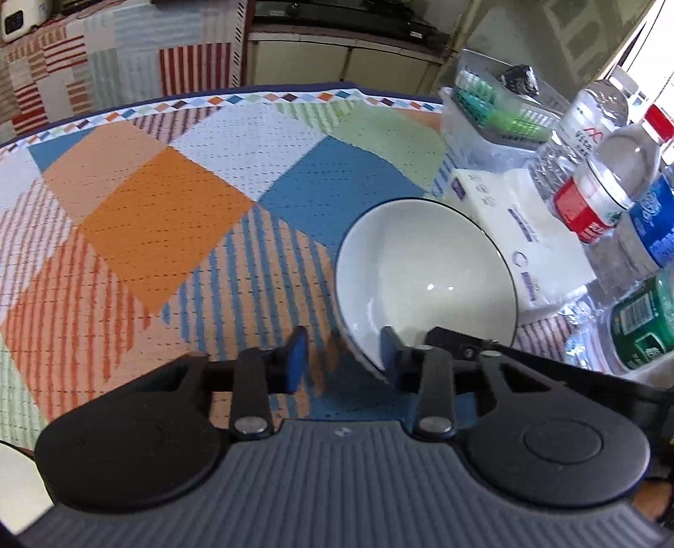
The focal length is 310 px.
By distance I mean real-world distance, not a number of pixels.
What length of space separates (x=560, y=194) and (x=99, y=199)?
16.82 inches

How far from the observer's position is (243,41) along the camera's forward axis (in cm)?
79.1

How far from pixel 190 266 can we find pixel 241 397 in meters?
0.164

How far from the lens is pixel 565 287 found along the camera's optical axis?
206mm

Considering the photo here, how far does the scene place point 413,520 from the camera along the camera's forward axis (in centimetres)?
3.5

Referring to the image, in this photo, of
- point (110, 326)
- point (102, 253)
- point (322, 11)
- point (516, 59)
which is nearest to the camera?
point (110, 326)

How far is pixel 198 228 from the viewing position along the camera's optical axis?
0.740 ft

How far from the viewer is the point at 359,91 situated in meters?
0.374

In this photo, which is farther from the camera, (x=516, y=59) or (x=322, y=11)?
(x=516, y=59)

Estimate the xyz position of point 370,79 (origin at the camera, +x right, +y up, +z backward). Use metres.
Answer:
(0.105, 0.684, -1.047)

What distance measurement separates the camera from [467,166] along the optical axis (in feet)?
1.065

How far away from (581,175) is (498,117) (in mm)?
106

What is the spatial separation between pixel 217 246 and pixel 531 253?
240 millimetres

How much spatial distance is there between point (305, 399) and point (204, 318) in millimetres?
84

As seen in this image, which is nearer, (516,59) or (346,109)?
(346,109)

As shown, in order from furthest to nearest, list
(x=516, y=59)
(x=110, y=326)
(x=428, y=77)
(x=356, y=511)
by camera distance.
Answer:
(x=516, y=59) → (x=428, y=77) → (x=110, y=326) → (x=356, y=511)

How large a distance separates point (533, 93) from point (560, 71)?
180.5 cm

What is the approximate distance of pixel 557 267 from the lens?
0.211 m

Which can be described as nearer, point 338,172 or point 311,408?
point 311,408

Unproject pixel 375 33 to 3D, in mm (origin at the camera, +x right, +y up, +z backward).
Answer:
(120, 821, -913)

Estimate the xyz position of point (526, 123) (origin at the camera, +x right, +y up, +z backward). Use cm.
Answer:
(19.6, 14.6, -27.0)

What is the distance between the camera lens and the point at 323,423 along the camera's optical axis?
6.1 centimetres

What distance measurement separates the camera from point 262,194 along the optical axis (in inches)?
10.04
